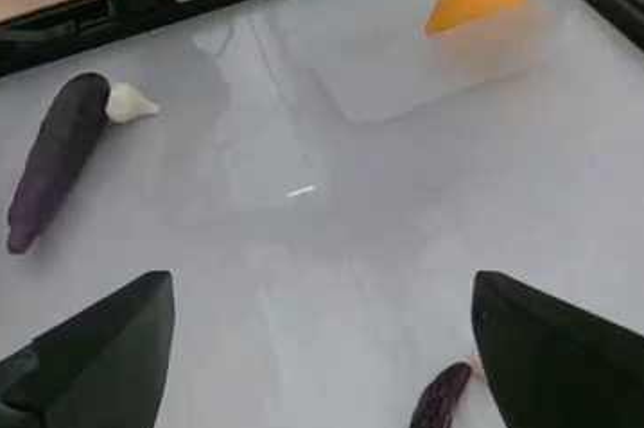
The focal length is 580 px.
Please report the left/right offset of the small dark purple eggplant at 431,423 from the gripper. Give it in cm. 6.7 centimeters to the right
Relative to my fingertips, how far to the side is the white garlic-like bulb at 128,106, in cm? 12.8 centimeters to the left
What's the along-axis gap between the gripper tips and the small dark purple eggplant at 431,423, in cm? 12.8 centimeters
